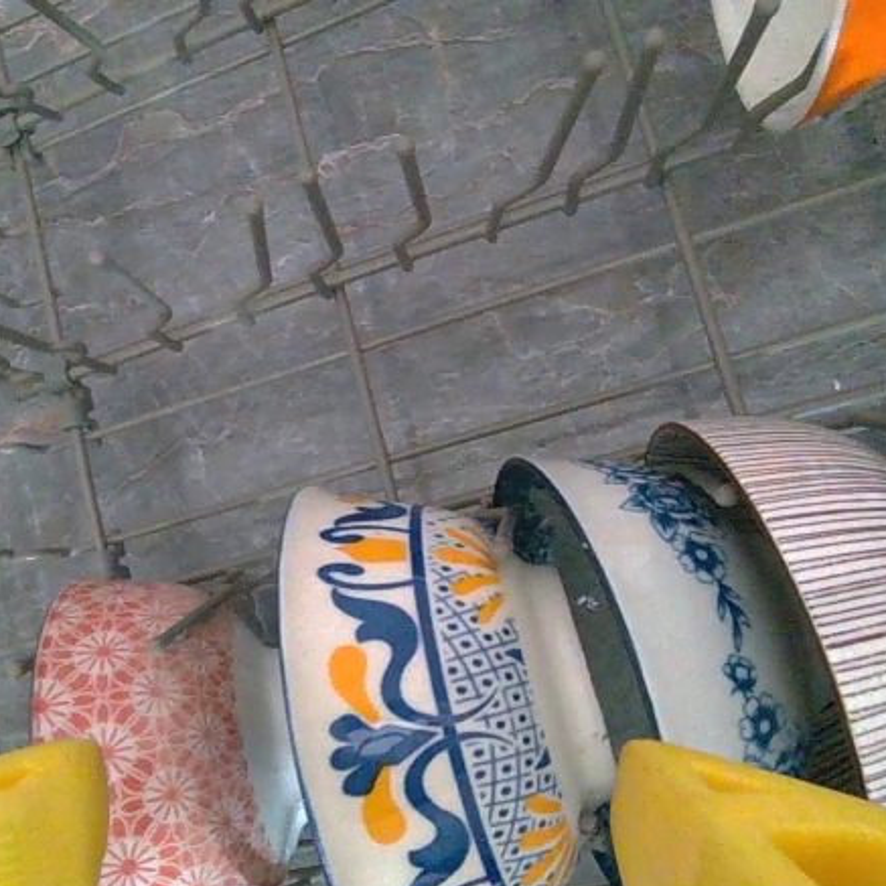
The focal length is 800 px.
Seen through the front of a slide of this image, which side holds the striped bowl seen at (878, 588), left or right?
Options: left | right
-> right
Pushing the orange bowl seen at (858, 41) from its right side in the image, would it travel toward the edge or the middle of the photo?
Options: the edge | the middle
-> the middle
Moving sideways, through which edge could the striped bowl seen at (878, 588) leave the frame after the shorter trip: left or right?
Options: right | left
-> right
